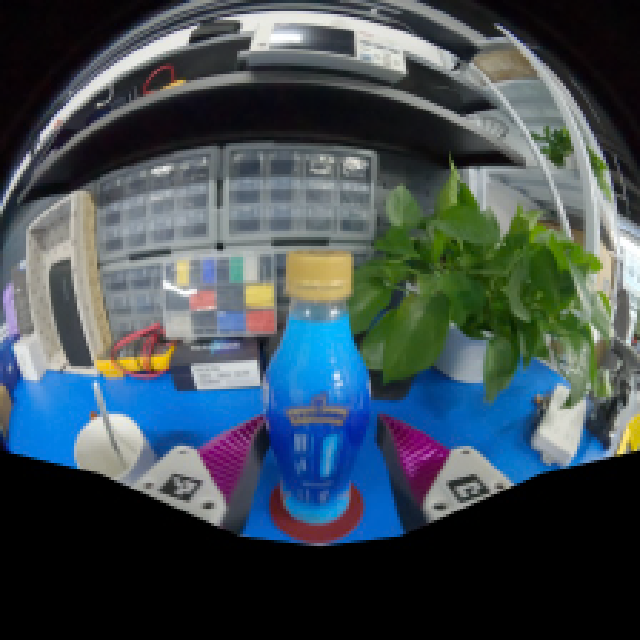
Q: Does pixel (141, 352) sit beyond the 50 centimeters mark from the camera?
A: no
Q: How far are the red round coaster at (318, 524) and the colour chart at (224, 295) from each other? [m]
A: It's about 0.337 meters.
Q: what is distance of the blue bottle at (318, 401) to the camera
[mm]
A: 97 millimeters.
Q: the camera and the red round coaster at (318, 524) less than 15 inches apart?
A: yes
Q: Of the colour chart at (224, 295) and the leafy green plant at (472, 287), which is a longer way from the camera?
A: The colour chart is more distant.
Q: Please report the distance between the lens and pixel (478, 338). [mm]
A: Approximately 278 millimeters.
